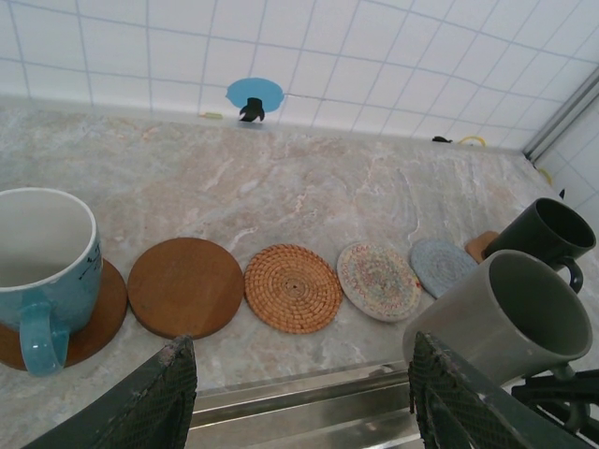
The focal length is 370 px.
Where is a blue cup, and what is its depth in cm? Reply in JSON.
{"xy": [51, 254], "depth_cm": 28.7}
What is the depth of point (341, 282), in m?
0.408
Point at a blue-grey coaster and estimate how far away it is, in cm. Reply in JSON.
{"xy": [440, 264], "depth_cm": 47.4}
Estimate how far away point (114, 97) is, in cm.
52.6
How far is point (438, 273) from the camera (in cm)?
46.3
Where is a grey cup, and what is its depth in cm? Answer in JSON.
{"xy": [489, 320], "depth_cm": 23.0}
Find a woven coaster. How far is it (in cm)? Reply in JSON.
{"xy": [292, 287], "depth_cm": 39.1}
